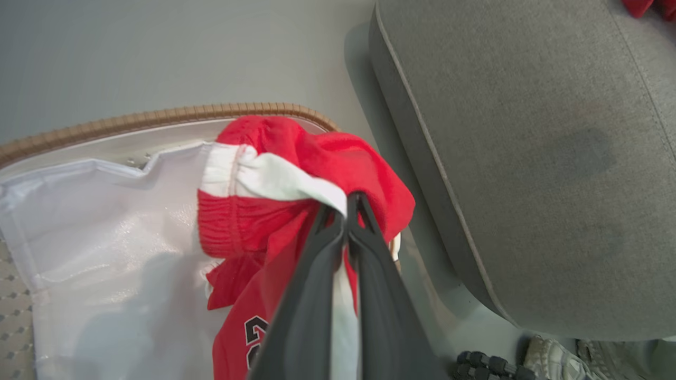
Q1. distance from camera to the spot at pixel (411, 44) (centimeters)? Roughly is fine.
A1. 35

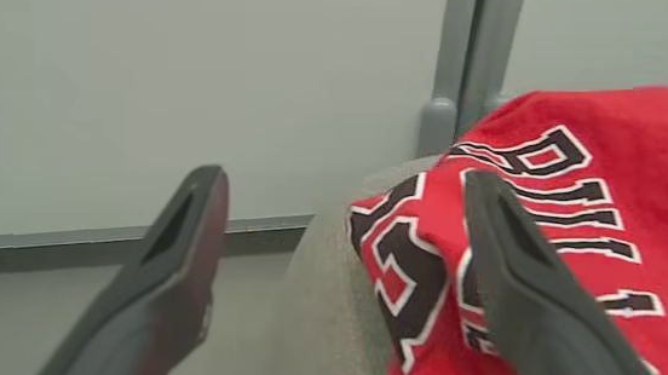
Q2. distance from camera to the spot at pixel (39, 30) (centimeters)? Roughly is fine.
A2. 52

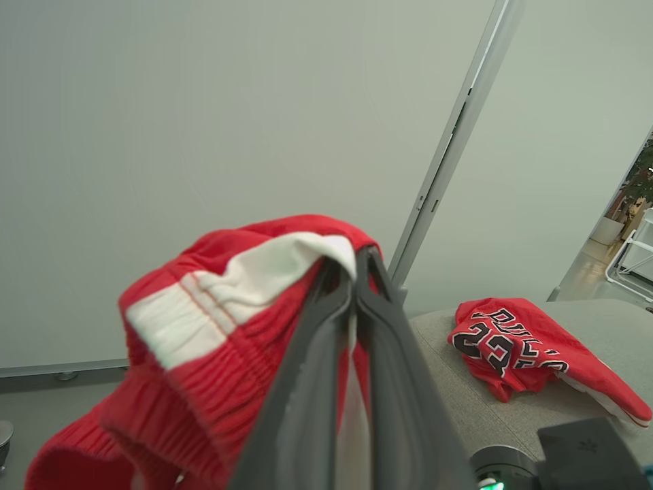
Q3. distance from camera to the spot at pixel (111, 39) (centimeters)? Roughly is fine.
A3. 41

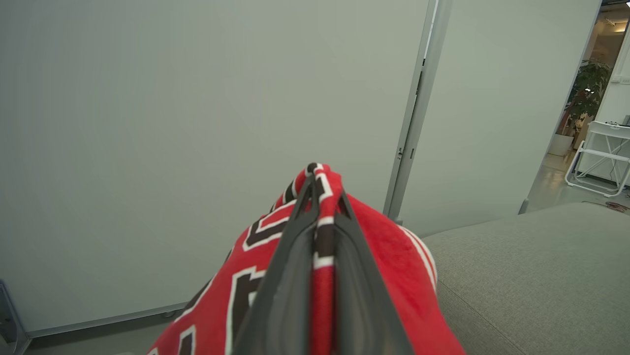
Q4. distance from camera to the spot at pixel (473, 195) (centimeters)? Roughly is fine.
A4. 103

